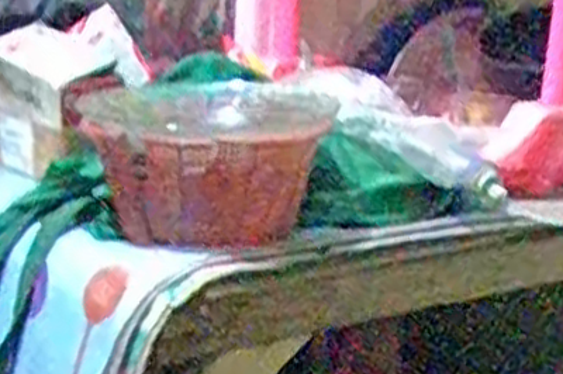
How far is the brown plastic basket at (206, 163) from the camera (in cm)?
78.0
